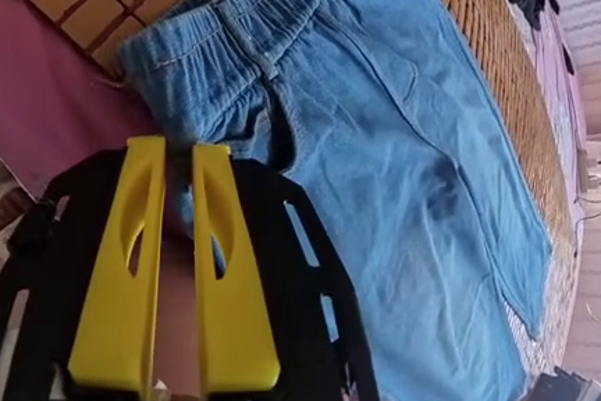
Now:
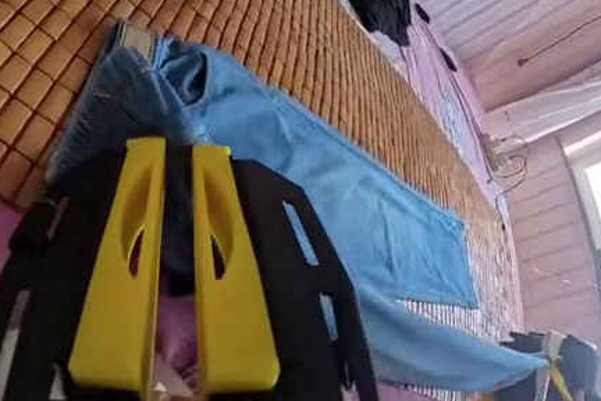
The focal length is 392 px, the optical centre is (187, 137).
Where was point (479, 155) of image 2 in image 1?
[574, 170]
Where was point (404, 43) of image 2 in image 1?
[536, 27]
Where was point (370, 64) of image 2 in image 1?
[508, 37]
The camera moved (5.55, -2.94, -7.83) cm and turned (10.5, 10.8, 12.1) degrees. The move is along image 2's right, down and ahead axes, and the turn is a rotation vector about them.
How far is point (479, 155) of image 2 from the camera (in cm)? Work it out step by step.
Same point in image 1: (574, 170)
Lens distortion: too large to triangulate
Depth ≈ 141.5 cm
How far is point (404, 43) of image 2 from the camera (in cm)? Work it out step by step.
Same point in image 1: (536, 27)
Lens distortion: too large to triangulate
Depth ≈ 118.5 cm
